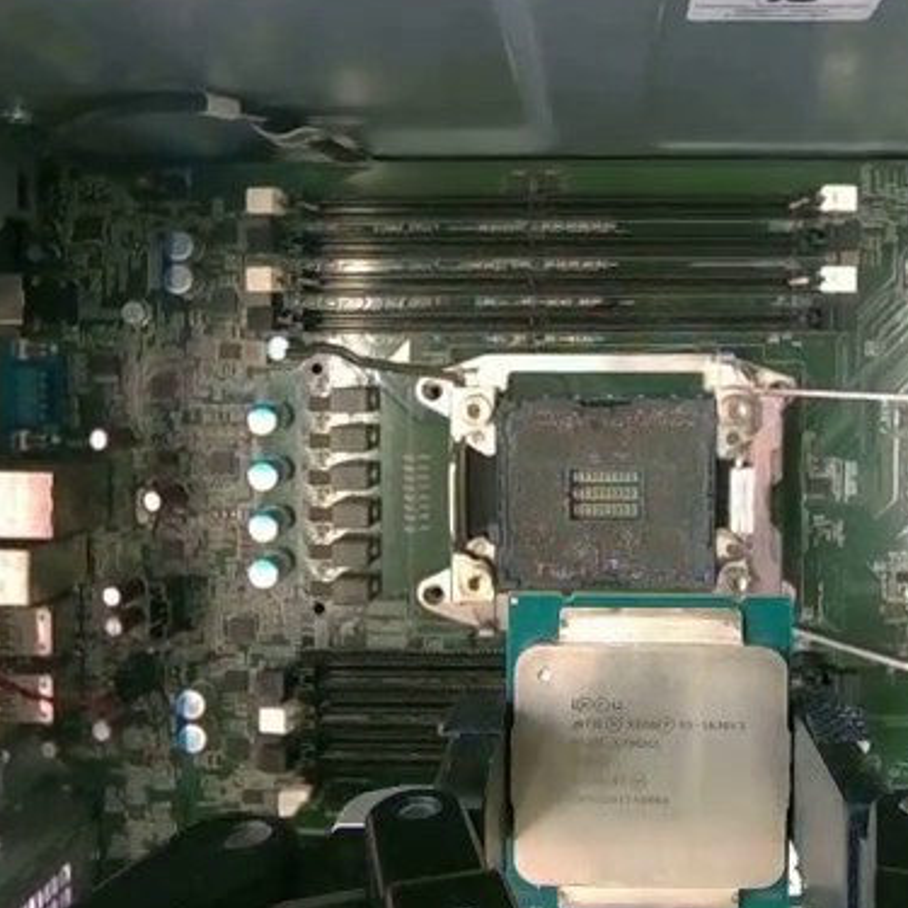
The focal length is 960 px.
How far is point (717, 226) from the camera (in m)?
0.26
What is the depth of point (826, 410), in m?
0.26
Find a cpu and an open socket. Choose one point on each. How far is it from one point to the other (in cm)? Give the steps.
Cpu: at (650, 768), depth ≈ 14.7 cm
Open socket: at (592, 492), depth ≈ 26.1 cm
Offset in the image plane ≈ 2.9 cm
Depth offset = 26.1 − 14.7 = 11.4 cm
Distance = √(offset in the image plane² + depth offset²) = √(2.9² + 11.4²) = 11.8 cm
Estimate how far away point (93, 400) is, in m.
0.27
